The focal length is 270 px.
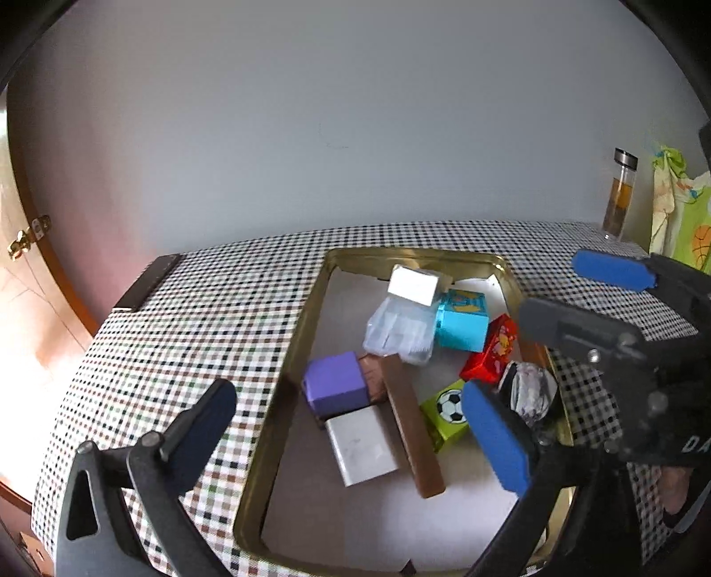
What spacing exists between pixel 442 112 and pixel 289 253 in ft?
1.037

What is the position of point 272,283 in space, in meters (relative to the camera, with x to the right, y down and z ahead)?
(-0.092, -0.023, 0.323)

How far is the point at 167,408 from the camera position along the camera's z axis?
0.638ft

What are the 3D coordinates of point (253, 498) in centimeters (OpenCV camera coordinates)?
(-5.3, 10.9, 11.5)

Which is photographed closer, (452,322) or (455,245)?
(452,322)

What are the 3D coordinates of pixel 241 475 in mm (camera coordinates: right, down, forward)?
(-75, 123, 153)

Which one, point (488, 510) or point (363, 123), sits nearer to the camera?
point (488, 510)

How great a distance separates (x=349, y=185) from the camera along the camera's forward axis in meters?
0.397

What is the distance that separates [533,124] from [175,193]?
2.059 feet

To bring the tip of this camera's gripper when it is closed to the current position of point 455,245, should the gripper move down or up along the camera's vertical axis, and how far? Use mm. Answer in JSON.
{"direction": "up", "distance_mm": 115}

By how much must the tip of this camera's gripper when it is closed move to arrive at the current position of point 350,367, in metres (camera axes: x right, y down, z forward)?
(0.002, 0.005, 0.031)

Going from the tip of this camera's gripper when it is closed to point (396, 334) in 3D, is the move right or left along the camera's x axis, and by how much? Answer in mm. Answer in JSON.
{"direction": "right", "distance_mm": 35}

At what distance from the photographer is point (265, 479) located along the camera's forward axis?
132mm

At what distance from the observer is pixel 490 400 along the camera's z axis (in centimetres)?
8.4

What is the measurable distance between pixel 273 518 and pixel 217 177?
44.9cm

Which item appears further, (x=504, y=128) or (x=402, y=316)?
(x=504, y=128)

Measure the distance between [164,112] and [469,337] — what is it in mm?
515

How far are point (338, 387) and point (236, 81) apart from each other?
42.1 cm

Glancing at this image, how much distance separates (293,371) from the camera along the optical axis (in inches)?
7.23

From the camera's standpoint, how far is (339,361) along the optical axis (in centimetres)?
16.5

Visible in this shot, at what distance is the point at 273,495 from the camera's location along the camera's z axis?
135 millimetres

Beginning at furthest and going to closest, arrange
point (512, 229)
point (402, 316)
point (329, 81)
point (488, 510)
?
point (512, 229)
point (329, 81)
point (402, 316)
point (488, 510)

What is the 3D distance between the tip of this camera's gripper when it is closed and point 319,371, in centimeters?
3.7

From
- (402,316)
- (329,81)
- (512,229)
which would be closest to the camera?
(402,316)

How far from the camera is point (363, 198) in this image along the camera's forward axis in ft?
1.347

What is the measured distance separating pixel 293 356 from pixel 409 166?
338 mm

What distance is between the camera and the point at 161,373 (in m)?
0.225
